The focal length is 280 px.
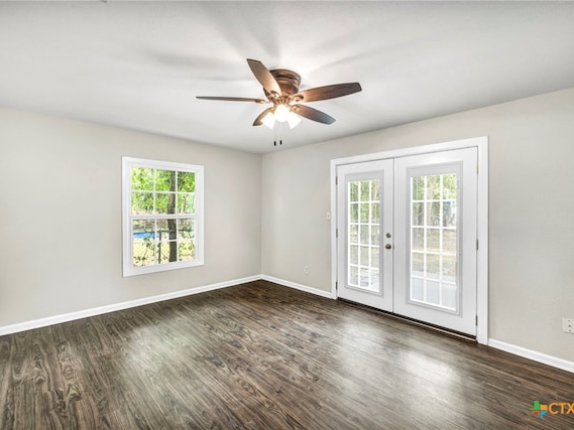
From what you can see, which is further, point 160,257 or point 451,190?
point 160,257

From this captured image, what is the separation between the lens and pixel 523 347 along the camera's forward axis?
8.48 feet

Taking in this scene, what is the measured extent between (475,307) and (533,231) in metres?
0.94

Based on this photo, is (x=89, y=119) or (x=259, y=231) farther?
(x=259, y=231)

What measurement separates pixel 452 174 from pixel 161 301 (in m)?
4.19

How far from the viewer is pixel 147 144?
159 inches

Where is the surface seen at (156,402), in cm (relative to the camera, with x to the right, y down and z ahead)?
(-92, 133, 202)

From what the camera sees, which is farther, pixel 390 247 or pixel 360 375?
pixel 390 247

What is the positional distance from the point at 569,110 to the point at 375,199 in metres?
1.97

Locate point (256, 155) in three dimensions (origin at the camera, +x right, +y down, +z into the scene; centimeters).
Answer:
(-57, -114, 538)

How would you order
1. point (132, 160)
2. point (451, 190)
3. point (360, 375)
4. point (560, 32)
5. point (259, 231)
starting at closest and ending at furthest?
1. point (560, 32)
2. point (360, 375)
3. point (451, 190)
4. point (132, 160)
5. point (259, 231)

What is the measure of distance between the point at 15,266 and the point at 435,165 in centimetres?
475

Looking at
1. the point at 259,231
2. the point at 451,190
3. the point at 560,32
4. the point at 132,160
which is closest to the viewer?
the point at 560,32

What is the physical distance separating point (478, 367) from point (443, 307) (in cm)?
78

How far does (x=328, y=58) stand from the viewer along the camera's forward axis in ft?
6.42

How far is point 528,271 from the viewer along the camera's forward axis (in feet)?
8.43

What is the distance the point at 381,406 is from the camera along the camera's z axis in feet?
6.36

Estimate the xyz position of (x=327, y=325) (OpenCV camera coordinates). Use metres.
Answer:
(0.48, 1.30, 3.29)

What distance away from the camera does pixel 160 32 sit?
171 cm

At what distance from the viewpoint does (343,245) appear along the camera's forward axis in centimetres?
410

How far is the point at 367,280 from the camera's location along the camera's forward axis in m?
3.83

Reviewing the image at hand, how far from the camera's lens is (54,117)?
10.9ft

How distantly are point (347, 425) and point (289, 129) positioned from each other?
10.6 ft
